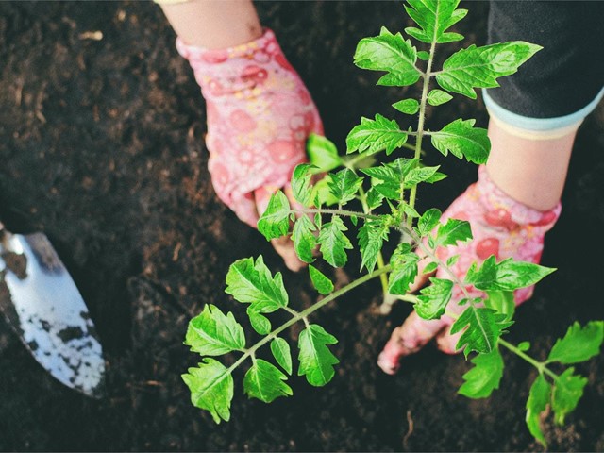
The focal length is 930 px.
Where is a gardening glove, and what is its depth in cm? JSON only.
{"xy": [254, 124], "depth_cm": 80.6}
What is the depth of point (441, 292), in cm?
54.5
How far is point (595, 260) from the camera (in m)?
0.825
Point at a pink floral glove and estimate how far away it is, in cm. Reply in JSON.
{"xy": [489, 240], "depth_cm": 75.3}
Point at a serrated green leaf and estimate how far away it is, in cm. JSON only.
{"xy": [482, 66], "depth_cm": 53.4}
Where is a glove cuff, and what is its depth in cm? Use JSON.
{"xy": [238, 66], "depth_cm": 79.2}
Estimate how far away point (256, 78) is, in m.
0.803
